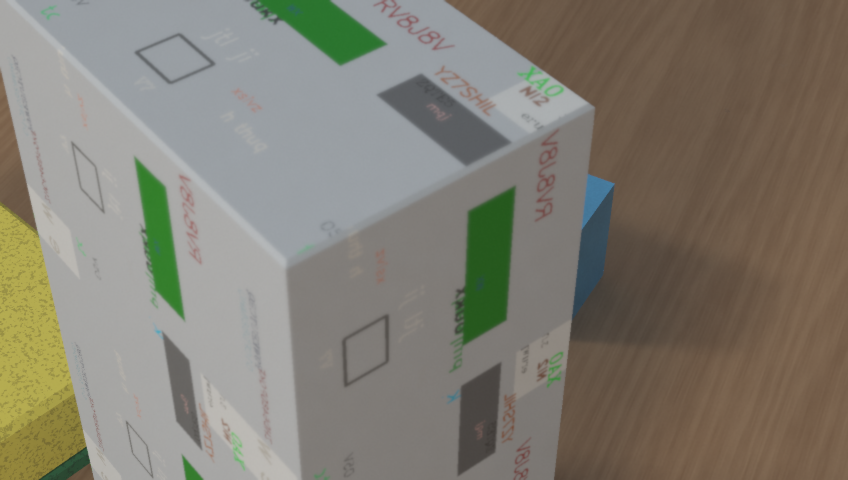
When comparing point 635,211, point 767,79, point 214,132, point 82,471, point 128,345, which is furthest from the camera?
point 767,79

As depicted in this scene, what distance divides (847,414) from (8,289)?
0.772 ft

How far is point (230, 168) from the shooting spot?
226mm

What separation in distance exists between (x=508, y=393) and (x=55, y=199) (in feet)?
0.310

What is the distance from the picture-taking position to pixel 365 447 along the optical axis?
25.2 cm

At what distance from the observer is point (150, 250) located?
10.05 inches

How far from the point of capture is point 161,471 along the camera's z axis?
0.311 metres

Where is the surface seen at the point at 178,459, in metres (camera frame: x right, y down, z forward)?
(-0.049, 0.044, 0.297)

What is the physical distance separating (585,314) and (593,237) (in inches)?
1.04

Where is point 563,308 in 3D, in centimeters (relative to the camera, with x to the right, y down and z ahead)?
(2.5, 1.2, 26.8)

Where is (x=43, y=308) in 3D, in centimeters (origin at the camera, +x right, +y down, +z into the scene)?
(-10.3, 1.8, 40.4)

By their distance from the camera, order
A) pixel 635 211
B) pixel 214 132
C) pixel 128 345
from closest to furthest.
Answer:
pixel 214 132 < pixel 128 345 < pixel 635 211

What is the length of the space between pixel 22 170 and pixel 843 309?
266 mm

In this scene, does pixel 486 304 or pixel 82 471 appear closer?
pixel 486 304

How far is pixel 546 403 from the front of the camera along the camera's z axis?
0.284 meters

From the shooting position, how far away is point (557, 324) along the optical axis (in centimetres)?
27.0

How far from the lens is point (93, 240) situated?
0.279m

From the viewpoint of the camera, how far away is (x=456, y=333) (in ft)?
0.820

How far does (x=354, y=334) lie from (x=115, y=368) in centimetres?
9.1

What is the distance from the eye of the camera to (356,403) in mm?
242

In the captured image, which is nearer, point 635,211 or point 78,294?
point 78,294

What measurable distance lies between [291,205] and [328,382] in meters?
0.031
